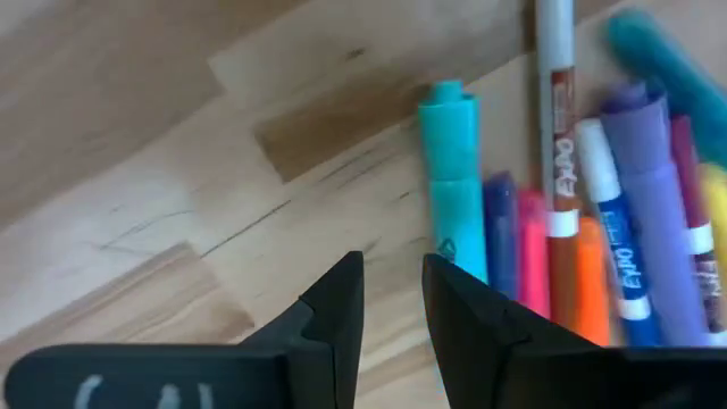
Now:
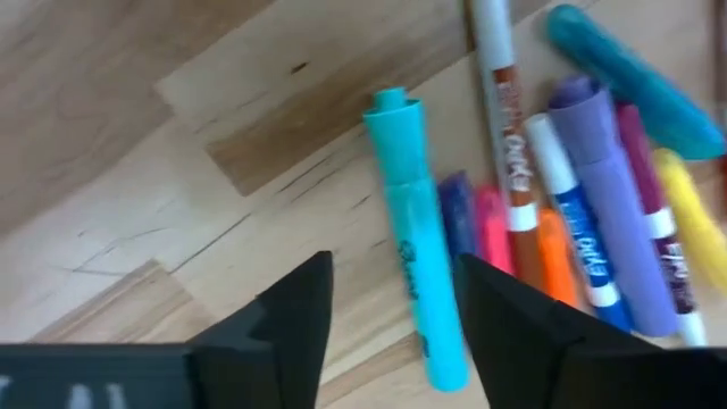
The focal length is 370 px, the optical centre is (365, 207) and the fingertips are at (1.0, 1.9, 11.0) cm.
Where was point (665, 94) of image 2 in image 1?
[722, 109]
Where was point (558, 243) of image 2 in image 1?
[595, 252]
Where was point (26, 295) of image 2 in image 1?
[53, 269]
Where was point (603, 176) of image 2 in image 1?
[649, 187]
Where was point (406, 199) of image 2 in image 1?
[451, 196]
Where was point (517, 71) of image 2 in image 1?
[574, 73]
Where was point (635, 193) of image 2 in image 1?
[679, 207]
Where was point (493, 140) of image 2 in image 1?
[542, 142]
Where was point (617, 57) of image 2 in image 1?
[678, 67]
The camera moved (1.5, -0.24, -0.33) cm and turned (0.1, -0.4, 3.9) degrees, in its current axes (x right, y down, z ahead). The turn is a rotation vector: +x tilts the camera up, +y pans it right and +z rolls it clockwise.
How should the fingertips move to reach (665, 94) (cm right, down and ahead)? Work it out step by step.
Same point in image 1: (722, 109)
Lens distortion: small
Corrected for the turn = (722, 109) rotated by (-0.1, 0.4, -3.9) degrees = (719, 85)
Disparity in x = 719 − 665 = 54 px
Pixels from centre = 719 − 365 = 354 px
Depth = (focal length × move right − pixels from centre × move ahead) ÷ disparity = (370 × 1.5 − 354 × (-0.33)) ÷ 54 = (555 − (-116.82)) ÷ 54 = 671.82 ÷ 54 = 12.4 cm
Right of the camera = (x − centre x) × depth ÷ focal length = (665 − 365) × 12.4 ÷ 370 = 10.1 cm
Down from the camera = (y − centre y) × depth ÷ focal length = (94 − 207) × 12.4 ÷ 370 = -3.8 cm
Offset = (right, down, depth) − fingertips = (10.1, -3.8, 12.4) − (1.0, 1.9, 11.0) = (9.1, -5.7, 1.4) cm
Between the fingers? no
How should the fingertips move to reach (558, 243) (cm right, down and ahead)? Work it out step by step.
Same point in image 1: (595, 252)
Lens distortion: small
Corrected for the turn = (595, 252) rotated by (-0.1, 0.4, -3.9) degrees = (601, 237)
Disparity in x = 601 − 558 = 43 px
Pixels from centre = 601 − 365 = 236 px
Depth = (focal length × move right − pixels from centre × move ahead) ÷ disparity = (370 × 1.5 − 236 × (-0.33)) ÷ 43 = (555 − (-77.88)) ÷ 43 = 632.88 ÷ 43 = 14.7 cm
Right of the camera = (x − centre x) × depth ÷ focal length = (558 − 365) × 14.7 ÷ 370 = 7.7 cm
Down from the camera = (y − centre y) × depth ÷ focal length = (243 − 207) × 14.7 ÷ 370 = 1.4 cm
Offset = (right, down, depth) − fingertips = (7.7, 1.4, 14.7) − (1.0, 1.9, 11.0) = (6.7, -0.5, 3.7) cm
Between the fingers? no
